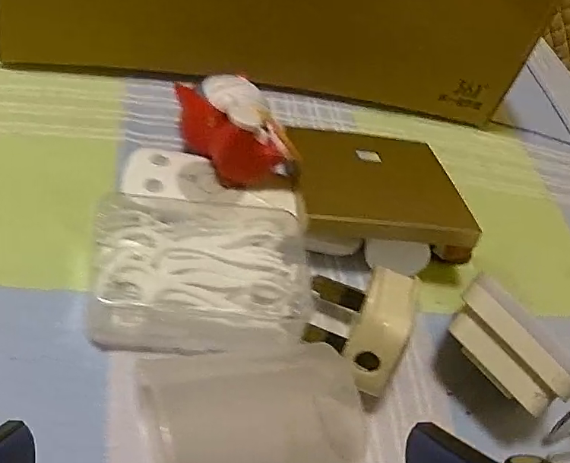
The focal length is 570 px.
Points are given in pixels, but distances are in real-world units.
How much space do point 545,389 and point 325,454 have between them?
9.0cm

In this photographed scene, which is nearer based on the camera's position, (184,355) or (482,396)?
(184,355)

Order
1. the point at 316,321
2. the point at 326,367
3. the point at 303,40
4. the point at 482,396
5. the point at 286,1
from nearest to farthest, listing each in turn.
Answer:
the point at 326,367 < the point at 316,321 < the point at 482,396 < the point at 286,1 < the point at 303,40

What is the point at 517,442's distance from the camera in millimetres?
231

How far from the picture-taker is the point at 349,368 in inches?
7.95

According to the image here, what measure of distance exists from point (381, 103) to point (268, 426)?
25.2 centimetres

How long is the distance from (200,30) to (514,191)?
22.3 cm

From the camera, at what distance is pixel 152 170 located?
0.255 meters

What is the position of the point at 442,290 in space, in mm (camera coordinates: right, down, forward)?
(80, 29, 278)

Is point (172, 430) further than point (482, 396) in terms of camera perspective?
No

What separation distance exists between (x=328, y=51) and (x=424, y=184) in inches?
4.11

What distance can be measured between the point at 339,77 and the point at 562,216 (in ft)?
0.586

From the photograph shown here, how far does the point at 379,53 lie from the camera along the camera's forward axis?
33.2 cm

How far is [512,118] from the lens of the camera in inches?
16.71

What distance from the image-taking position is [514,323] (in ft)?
0.665

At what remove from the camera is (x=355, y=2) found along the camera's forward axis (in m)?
0.301

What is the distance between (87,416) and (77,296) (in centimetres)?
5.2

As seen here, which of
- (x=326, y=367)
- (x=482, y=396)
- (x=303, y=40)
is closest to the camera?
(x=326, y=367)

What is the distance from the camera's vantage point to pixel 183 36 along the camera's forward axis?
30.5 cm

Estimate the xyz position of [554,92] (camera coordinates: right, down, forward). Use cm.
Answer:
(25.9, -13.6, 48.9)

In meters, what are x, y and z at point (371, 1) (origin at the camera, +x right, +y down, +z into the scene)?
(0.051, -0.130, 0.300)

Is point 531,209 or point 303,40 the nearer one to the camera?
point 303,40

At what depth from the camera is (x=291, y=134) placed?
295mm
